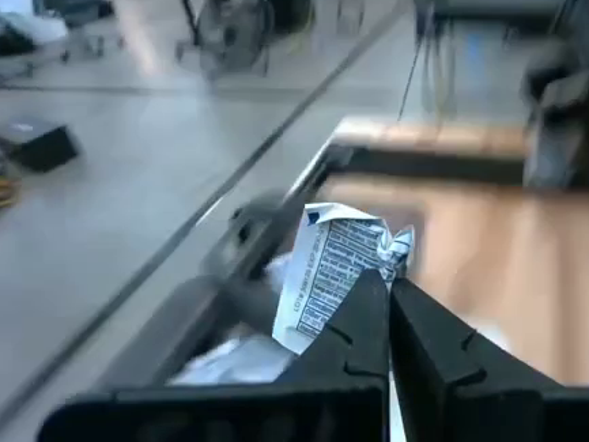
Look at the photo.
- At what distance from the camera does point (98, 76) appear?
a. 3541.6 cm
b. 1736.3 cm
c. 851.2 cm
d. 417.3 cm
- d
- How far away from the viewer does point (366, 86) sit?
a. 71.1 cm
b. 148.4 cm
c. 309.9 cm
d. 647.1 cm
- c
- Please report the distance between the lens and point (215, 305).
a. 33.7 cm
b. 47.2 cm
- b
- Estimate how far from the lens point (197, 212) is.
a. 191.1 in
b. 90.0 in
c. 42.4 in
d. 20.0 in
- b
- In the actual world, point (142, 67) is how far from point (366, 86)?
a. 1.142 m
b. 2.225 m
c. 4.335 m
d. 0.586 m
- b
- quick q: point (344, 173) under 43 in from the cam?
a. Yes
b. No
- a
